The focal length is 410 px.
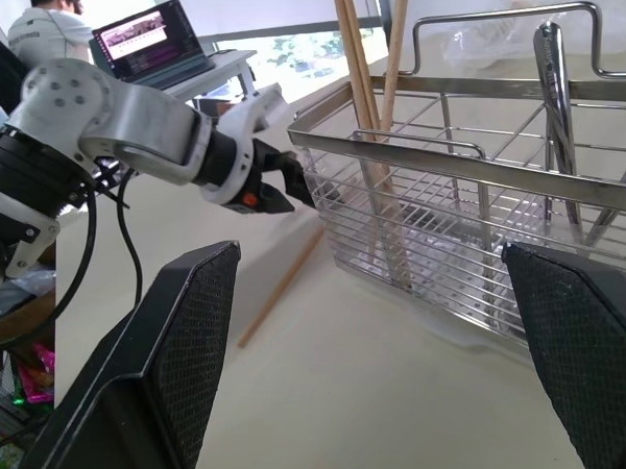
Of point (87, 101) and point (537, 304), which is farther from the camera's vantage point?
point (87, 101)

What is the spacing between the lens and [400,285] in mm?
311

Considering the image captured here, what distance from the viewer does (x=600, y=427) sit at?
6.6cm

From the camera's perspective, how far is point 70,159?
0.270 meters

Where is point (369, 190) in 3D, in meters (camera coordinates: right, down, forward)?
(0.034, -0.027, 0.251)

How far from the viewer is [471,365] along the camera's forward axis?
0.832 ft

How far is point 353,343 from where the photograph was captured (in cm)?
29.4

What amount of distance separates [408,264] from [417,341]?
53 millimetres

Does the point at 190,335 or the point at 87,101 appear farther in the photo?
the point at 87,101

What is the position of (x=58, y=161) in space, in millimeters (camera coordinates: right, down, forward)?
(-167, -48, 267)

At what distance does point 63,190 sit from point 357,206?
0.679 ft

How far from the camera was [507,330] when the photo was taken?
0.834ft

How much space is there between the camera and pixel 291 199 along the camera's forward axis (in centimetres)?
47.5

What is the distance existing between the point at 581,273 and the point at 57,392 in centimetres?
38.3

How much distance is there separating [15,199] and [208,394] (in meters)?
0.252

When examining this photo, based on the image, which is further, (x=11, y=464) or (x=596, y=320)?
(x=11, y=464)

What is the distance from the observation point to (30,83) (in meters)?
0.266

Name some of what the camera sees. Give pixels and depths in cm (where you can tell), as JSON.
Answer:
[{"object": "person", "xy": [46, 17]}, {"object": "laptop", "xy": [142, 41], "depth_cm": 138.3}]
